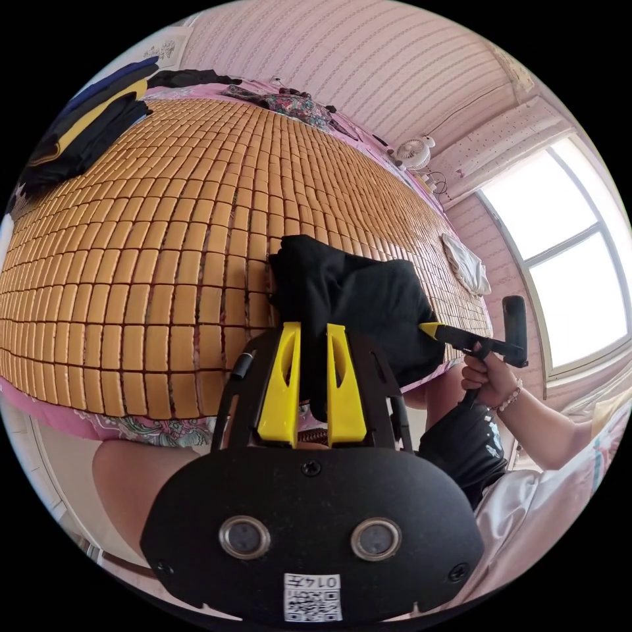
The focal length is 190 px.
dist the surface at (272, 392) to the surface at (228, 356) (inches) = 4.2
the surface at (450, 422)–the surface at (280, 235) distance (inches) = 20.4
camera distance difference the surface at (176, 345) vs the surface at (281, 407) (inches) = 2.6
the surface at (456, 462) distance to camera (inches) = 9.7
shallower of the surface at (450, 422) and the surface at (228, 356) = surface at (228, 356)
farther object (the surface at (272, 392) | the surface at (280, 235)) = surface at (280, 235)
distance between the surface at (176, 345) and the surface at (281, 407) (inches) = 5.1
